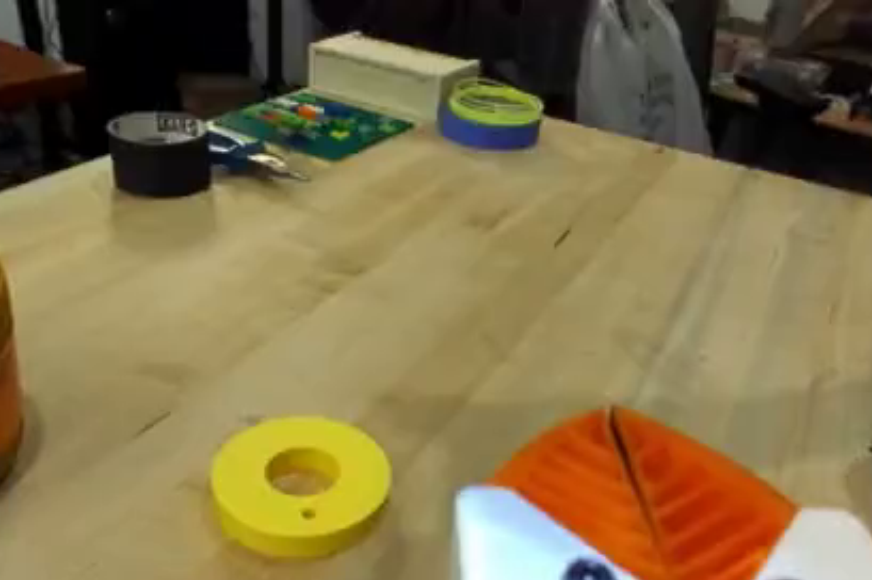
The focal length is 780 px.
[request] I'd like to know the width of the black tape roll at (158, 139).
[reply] Around 8.0 centimetres.
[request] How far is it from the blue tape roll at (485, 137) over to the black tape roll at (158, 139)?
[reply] Around 36.0 centimetres.
